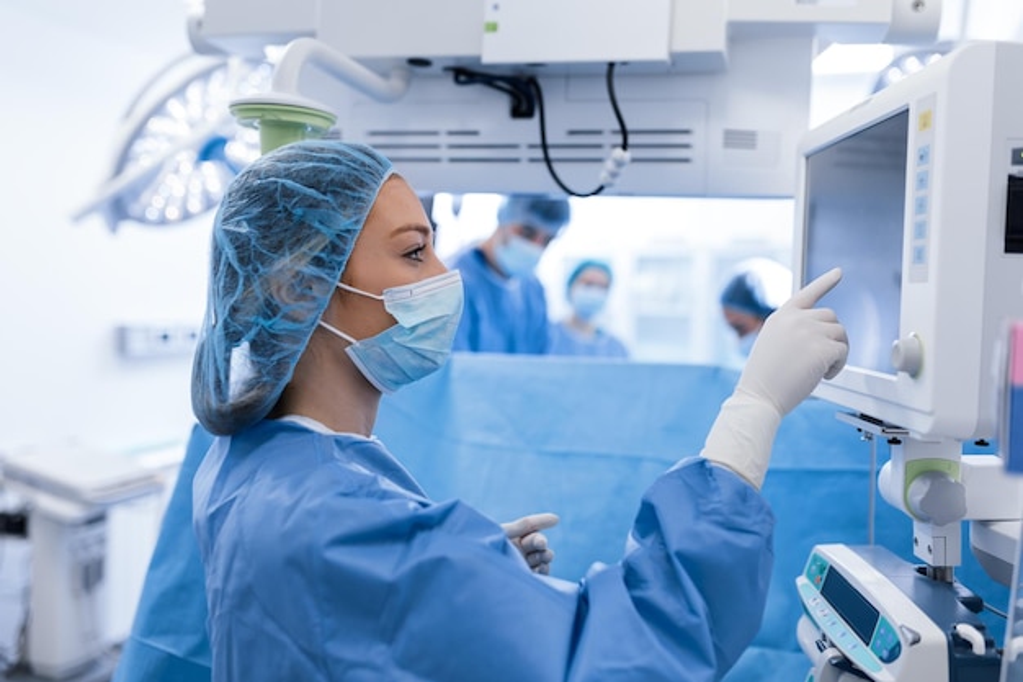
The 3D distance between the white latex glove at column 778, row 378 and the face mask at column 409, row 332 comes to one foot.
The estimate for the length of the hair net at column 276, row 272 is one foot.
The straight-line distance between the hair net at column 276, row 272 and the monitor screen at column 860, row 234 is two feet.
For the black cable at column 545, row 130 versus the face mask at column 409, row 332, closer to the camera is the face mask.
